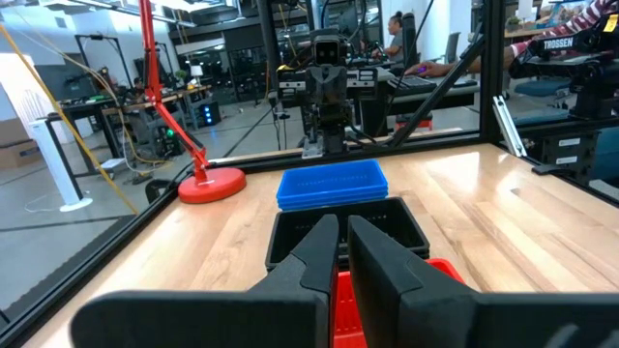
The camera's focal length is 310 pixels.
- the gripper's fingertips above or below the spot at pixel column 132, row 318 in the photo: Above.
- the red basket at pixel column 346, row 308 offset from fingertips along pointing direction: 110 millimeters.
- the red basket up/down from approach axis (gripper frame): 136 millimeters down.
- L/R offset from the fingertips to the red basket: 18 millimeters to the right.
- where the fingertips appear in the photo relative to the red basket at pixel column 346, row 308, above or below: Above.
